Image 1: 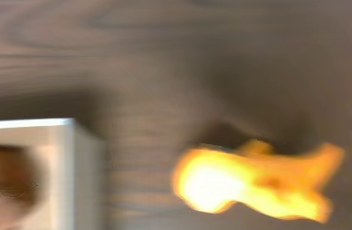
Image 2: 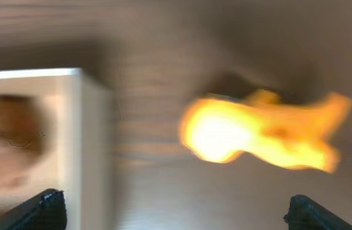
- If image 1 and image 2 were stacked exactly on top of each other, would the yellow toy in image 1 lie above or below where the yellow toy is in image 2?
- below
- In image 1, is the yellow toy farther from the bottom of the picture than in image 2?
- no
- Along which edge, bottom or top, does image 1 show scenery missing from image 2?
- top
